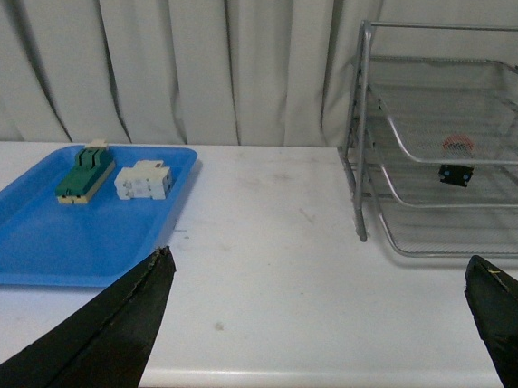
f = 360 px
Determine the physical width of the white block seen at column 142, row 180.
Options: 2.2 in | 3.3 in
3.3 in
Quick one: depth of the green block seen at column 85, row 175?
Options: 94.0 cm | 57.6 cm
57.6 cm
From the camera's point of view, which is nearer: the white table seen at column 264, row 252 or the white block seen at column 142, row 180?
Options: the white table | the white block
the white table
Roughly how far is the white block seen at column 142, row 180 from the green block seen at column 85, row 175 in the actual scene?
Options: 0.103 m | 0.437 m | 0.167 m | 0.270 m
0.103 m
